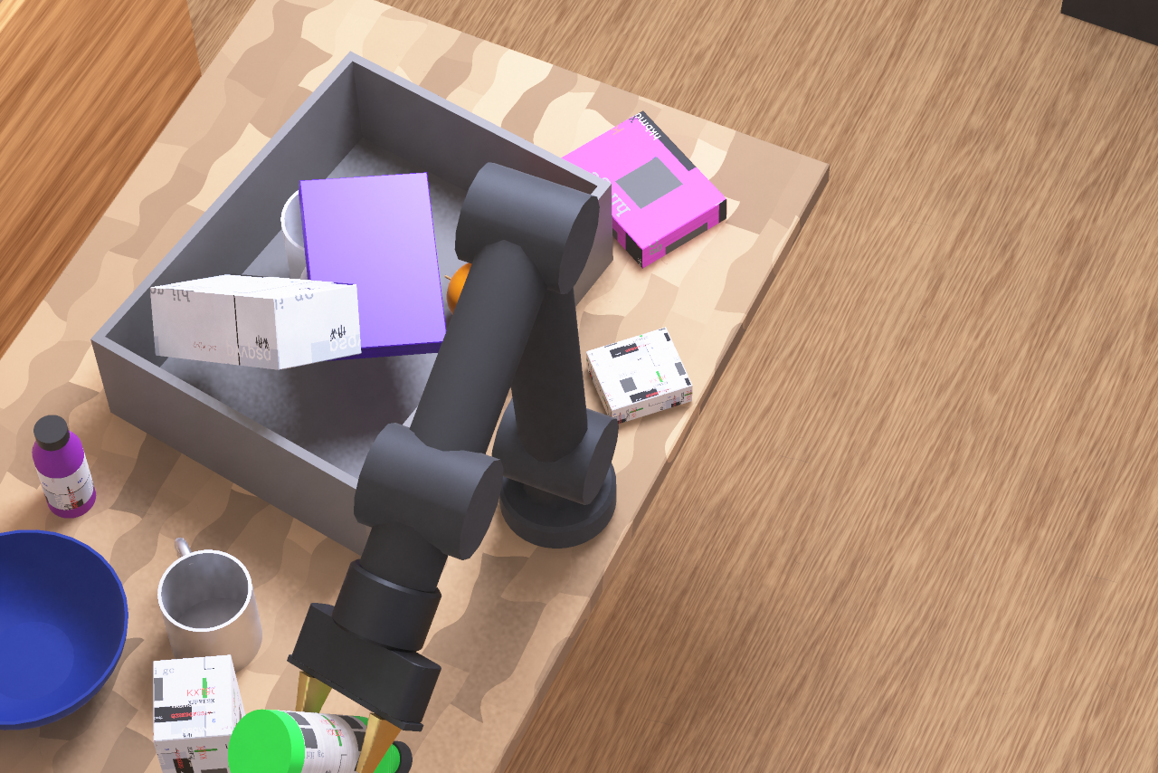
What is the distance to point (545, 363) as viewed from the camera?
249.0cm

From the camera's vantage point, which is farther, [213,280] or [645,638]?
[645,638]

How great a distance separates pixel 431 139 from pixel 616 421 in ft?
1.322

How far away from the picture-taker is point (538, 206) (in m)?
2.329

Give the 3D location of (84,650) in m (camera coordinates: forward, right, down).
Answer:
(2.671, -0.438, 0.233)

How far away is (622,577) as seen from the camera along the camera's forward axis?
3534 mm

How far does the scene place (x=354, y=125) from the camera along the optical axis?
296.2 cm

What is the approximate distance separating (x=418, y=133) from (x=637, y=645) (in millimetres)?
812

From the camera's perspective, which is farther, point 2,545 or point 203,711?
point 2,545

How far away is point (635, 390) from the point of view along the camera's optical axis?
2786 mm

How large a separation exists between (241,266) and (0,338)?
1.278 feet

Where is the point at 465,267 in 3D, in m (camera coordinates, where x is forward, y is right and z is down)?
(2.826, -0.106, -0.111)

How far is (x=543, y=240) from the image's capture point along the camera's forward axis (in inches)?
91.43

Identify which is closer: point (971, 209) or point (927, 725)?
point (927, 725)

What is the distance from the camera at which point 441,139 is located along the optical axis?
9.532 ft

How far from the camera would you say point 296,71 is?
3045mm

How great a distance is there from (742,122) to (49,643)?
151.8 cm
